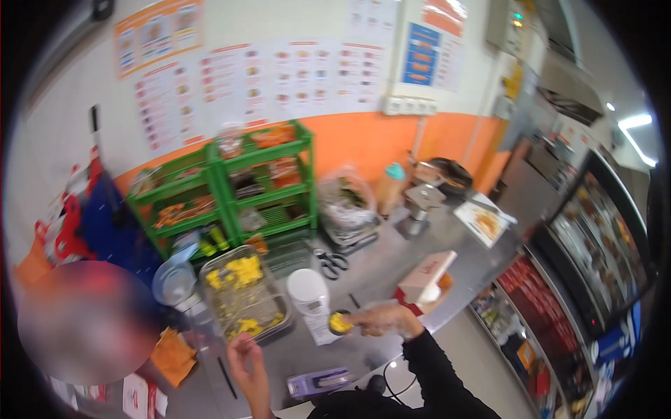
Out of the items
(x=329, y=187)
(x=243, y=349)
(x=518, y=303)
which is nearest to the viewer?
(x=243, y=349)

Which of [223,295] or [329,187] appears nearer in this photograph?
[223,295]

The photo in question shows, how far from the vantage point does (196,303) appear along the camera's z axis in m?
0.55

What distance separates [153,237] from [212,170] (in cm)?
31.4

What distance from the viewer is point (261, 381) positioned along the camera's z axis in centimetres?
24.5

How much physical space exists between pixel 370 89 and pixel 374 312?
77.4cm

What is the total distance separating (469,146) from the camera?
4.219 feet

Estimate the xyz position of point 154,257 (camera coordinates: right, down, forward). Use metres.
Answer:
(-0.597, 0.132, 0.514)

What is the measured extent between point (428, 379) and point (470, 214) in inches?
32.20

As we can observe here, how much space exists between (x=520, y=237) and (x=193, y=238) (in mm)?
1692

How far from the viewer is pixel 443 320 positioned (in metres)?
0.59

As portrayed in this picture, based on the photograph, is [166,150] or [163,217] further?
[163,217]

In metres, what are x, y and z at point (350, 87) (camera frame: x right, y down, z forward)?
(0.056, -0.483, 0.700)

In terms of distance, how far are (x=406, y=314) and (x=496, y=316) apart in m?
1.48

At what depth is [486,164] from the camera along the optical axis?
5.056 ft

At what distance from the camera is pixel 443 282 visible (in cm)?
62.6

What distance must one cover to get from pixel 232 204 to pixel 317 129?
43.5cm

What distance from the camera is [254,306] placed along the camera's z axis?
0.56 meters

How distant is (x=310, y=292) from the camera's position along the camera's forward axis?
0.62 metres

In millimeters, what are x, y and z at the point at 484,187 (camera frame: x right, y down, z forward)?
(1442, -285, 1718)

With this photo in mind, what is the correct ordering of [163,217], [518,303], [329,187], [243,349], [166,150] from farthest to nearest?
1. [518,303]
2. [329,187]
3. [163,217]
4. [166,150]
5. [243,349]

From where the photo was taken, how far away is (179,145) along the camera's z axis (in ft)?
1.75

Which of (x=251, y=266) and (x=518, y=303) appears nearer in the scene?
(x=251, y=266)
